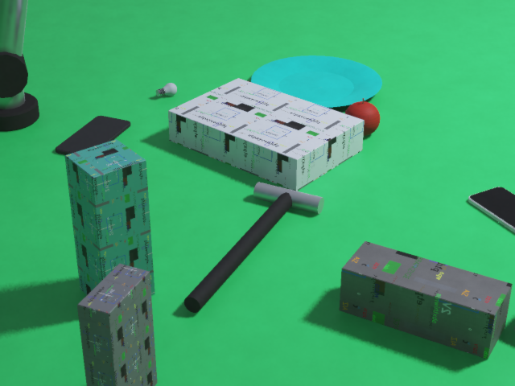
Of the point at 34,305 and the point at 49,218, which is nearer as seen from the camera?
the point at 34,305

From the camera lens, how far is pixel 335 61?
6.436 ft

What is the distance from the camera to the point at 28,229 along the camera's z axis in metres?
1.419

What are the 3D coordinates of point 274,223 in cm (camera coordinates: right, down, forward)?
(2.6, 4.5, 141.0)

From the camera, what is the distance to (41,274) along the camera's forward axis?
4.322 feet

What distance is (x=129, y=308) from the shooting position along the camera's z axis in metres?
1.013

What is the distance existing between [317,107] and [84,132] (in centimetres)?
42.0

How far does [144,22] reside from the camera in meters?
2.205

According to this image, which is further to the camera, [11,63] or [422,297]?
[11,63]

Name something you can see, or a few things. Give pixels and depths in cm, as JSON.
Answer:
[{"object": "hammer", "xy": [252, 238], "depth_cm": 135.6}]

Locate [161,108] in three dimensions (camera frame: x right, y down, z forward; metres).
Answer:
(-0.184, -0.163, 1.795)

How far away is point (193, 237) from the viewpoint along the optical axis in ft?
4.594

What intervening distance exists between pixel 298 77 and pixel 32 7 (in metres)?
0.774

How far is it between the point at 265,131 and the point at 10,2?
19.51 inches

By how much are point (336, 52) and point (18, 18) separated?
0.717 meters

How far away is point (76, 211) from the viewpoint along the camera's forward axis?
121.0 centimetres

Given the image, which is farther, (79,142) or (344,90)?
(344,90)

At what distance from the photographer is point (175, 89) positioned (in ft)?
6.016
